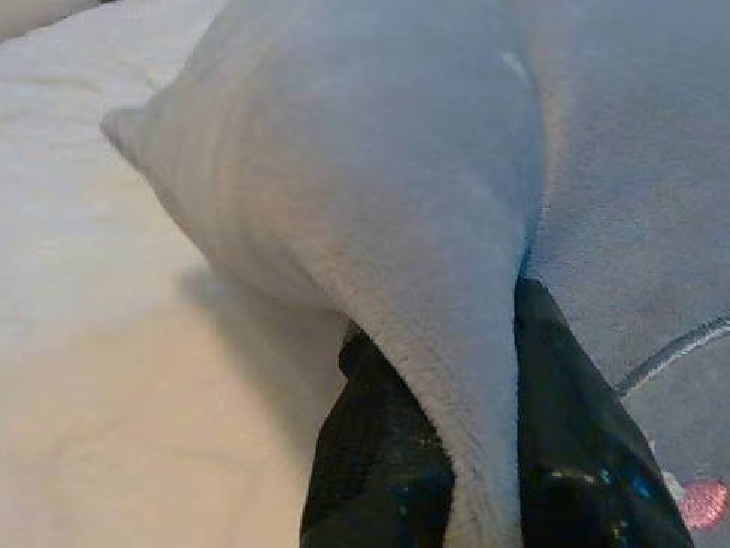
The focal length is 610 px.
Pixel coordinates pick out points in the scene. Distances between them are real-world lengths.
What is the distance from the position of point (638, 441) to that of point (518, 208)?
38 millimetres

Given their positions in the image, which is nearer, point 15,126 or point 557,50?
point 557,50

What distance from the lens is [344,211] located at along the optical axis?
0.252 ft

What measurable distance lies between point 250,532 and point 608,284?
233 millimetres

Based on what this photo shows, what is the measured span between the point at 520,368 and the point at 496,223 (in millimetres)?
21

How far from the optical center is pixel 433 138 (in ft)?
0.276

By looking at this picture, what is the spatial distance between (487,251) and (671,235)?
49 millimetres

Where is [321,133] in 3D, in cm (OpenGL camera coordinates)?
(-0.6, 2.0, -9.0)

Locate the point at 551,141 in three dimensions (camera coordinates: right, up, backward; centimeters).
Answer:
(3.2, 2.3, -10.3)

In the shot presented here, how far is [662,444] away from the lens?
0.088 meters

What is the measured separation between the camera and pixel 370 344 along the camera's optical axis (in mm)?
66

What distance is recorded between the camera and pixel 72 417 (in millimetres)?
345

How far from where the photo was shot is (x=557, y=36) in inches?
4.57

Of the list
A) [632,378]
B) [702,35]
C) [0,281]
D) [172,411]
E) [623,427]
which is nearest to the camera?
[623,427]

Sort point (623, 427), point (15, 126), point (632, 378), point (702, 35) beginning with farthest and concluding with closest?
point (15, 126)
point (702, 35)
point (632, 378)
point (623, 427)

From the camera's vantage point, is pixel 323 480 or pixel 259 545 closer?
pixel 323 480

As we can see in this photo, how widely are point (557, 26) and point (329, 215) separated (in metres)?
0.072

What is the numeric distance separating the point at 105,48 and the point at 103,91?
146 mm

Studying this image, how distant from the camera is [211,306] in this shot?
1.301 feet

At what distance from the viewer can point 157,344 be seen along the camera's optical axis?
1.240ft

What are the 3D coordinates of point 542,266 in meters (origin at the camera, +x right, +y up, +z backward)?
(0.029, 0.001, -0.098)

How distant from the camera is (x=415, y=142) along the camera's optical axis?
82 mm

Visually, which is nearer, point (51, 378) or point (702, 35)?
point (702, 35)
